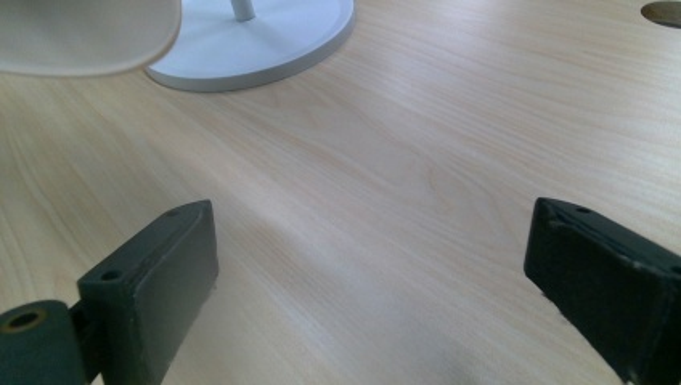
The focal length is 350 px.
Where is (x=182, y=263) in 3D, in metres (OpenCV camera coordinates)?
(-0.034, 0.015, 0.074)

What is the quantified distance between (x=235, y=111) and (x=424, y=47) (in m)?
0.161

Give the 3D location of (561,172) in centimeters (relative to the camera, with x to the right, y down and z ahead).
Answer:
(12.2, -1.1, 19.1)

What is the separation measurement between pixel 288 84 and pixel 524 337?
0.739ft

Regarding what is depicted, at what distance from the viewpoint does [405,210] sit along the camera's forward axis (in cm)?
18.6

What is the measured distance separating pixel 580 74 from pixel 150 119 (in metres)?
0.313

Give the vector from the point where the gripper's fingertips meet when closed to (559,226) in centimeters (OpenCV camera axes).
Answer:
(4.3, 0.2, -3.1)

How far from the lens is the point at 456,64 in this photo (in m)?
0.264

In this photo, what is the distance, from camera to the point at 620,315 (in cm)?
6.8

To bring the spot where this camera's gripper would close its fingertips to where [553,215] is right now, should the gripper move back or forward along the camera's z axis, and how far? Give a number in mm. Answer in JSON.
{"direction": "back", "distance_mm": 29}

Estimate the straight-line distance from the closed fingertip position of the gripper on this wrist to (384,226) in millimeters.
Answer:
71

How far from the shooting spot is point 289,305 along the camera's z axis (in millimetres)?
159

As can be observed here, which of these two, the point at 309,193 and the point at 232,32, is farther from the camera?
the point at 232,32

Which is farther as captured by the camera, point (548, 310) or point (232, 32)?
point (232, 32)

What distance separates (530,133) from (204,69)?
0.242 meters

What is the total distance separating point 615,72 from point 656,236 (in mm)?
136

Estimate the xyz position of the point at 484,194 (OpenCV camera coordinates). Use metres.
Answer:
(0.077, 0.002, 0.187)

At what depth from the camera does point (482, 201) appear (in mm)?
185

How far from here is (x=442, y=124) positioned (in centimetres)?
22.5

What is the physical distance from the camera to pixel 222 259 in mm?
179

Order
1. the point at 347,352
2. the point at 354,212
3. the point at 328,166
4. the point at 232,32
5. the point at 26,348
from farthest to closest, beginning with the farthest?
the point at 232,32, the point at 328,166, the point at 354,212, the point at 347,352, the point at 26,348

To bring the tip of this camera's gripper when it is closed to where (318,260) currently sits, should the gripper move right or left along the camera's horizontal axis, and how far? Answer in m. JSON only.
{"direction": "left", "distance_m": 0.019}

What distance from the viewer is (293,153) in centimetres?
22.2

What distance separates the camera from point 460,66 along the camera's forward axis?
26.3cm

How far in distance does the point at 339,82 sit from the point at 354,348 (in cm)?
19.1

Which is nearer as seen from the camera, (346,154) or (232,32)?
(346,154)

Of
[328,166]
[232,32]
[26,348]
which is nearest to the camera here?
[26,348]
